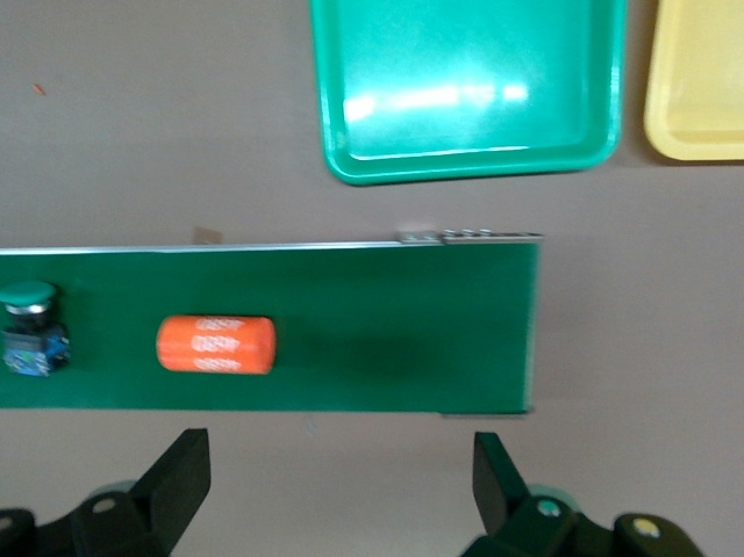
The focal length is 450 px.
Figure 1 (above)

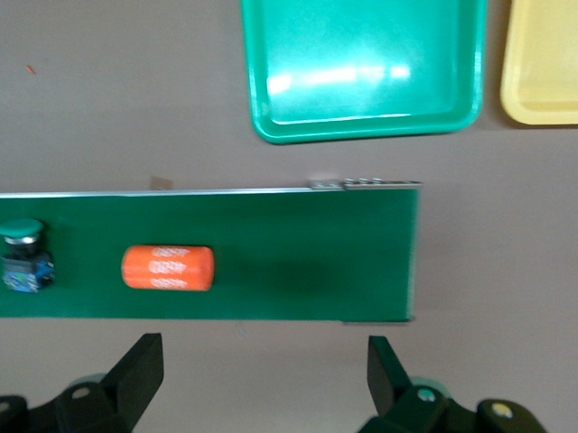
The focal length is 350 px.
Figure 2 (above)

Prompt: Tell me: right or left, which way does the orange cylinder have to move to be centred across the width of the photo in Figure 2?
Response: Right

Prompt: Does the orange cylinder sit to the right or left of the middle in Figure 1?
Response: Left

